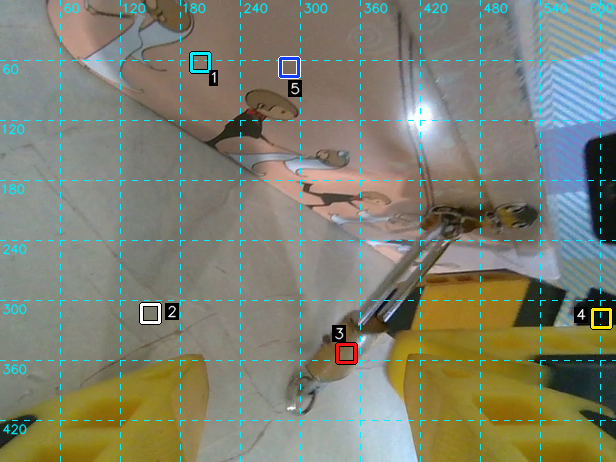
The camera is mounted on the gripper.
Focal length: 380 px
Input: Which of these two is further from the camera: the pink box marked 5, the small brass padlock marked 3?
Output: the small brass padlock
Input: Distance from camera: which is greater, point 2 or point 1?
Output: point 2
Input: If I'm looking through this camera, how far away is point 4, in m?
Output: 0.136 m
